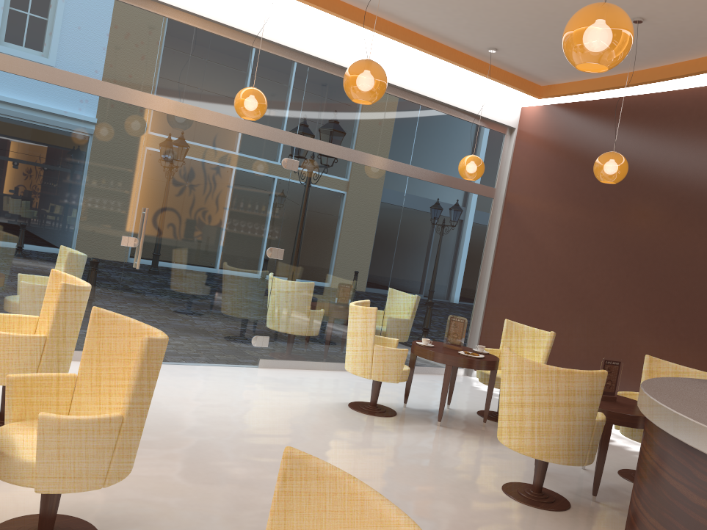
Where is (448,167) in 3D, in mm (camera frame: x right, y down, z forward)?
(1245, -1269, 8504)

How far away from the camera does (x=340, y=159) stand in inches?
298

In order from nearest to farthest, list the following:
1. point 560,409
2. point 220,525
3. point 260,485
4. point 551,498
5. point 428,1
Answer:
1. point 220,525
2. point 260,485
3. point 560,409
4. point 551,498
5. point 428,1

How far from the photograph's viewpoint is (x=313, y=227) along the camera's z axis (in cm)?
747

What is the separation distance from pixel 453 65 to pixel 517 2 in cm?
188

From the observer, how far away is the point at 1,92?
557 centimetres

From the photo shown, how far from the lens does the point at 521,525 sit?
13.3ft

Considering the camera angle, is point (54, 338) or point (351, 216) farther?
point (351, 216)

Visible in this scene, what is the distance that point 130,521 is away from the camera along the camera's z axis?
323 cm

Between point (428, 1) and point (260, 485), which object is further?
point (428, 1)

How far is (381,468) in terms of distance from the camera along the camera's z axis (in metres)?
4.66

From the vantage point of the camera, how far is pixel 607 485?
5.20 meters

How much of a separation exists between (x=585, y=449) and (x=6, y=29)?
5.67 meters

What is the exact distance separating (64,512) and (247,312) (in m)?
4.00

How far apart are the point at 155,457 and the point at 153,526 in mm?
943

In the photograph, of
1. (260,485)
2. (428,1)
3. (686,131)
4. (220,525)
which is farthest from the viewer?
(686,131)

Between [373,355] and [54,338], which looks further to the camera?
[373,355]

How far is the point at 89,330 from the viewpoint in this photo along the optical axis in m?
3.24

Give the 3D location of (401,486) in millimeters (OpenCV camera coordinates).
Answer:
(326, 1489, 4384)

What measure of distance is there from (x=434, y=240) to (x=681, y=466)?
598 centimetres

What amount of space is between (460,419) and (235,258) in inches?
113

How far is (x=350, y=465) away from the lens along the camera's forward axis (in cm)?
463

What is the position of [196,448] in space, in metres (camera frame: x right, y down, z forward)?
(-1.07, 1.25, 4.42)
